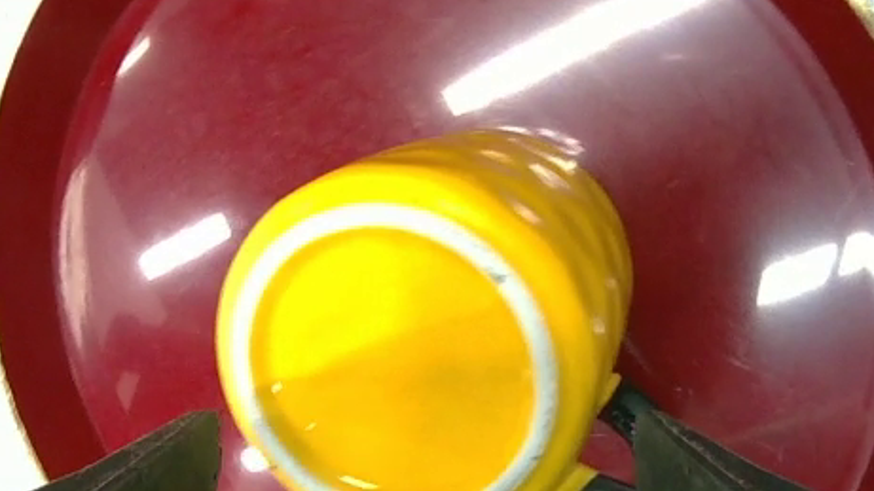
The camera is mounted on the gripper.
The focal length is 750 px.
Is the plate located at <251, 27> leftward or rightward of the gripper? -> Left
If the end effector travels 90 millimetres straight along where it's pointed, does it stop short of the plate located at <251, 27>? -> Yes
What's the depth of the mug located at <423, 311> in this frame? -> Roughly 143 millimetres
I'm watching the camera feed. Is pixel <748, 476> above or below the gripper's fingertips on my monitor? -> Below
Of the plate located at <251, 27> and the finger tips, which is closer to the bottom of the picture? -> The finger tips
